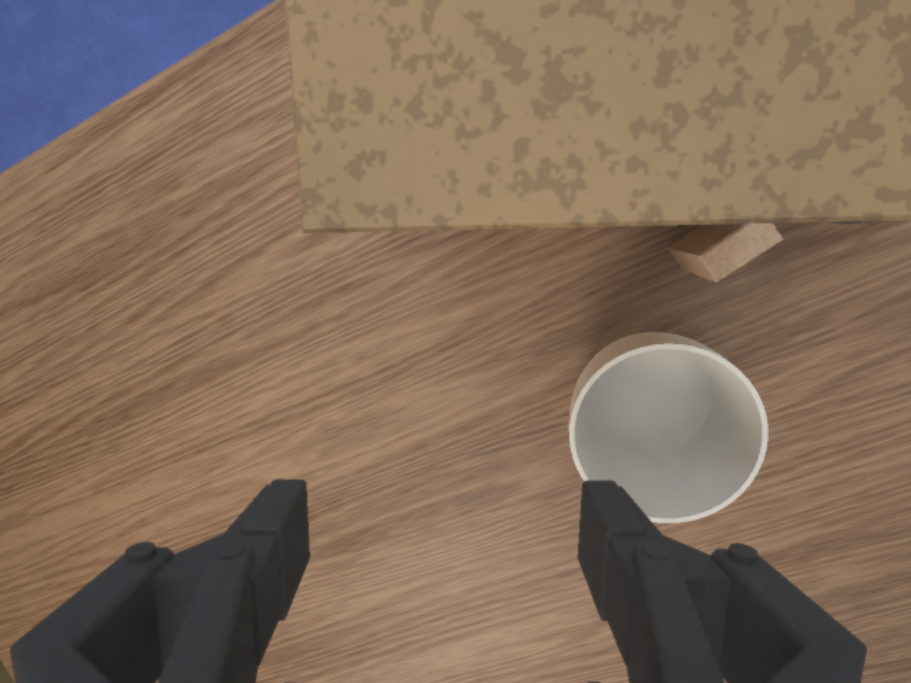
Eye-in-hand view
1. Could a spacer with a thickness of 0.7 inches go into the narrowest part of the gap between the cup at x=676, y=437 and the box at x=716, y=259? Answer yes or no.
yes
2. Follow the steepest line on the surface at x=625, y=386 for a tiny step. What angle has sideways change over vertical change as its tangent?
about 90°
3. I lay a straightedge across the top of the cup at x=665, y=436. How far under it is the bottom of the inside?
about 1.9 inches
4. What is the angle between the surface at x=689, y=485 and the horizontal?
about 85°
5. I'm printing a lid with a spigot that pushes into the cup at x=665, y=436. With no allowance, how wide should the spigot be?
about 2.7 inches
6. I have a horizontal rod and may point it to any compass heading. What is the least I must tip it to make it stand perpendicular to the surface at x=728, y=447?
about 6°
